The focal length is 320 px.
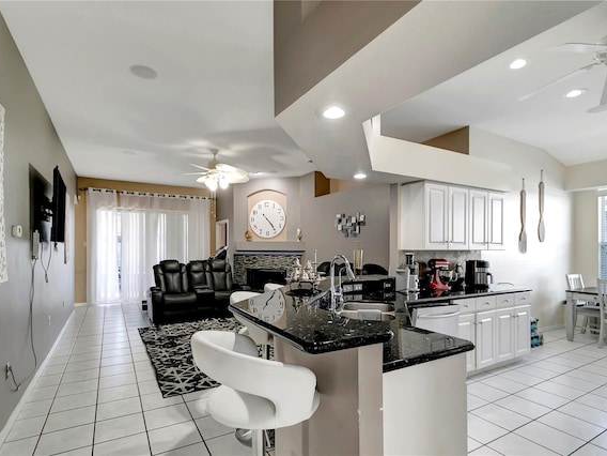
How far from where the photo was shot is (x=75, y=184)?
681 centimetres

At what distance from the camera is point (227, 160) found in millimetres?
5716

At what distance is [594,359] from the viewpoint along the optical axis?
4058 millimetres

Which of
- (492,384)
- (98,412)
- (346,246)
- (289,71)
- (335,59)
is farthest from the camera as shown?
(346,246)

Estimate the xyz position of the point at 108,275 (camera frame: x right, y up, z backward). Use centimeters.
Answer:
(-448, -109, -739)

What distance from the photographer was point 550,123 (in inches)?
171

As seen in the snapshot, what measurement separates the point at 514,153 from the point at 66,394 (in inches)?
246

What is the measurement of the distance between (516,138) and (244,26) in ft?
14.6

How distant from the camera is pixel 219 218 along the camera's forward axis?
8781mm

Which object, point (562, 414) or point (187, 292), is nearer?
point (562, 414)

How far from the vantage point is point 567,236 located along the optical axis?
5.66 meters

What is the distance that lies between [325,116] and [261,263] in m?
5.63

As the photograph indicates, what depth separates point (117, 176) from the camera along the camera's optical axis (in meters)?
7.12

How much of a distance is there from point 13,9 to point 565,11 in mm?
3027

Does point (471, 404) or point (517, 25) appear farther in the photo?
point (471, 404)

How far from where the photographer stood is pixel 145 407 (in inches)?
105

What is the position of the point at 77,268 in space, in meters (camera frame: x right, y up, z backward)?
(-4.99, -0.88, -7.09)

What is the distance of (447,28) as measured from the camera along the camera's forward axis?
1.16m

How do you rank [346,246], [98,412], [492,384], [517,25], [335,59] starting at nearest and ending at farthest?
[517,25] → [335,59] → [98,412] → [492,384] → [346,246]

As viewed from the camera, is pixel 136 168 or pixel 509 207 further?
pixel 136 168

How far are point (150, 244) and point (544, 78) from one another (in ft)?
25.8

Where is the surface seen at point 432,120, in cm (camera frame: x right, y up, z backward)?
(166, 139, -419)

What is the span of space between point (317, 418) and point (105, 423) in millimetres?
1971
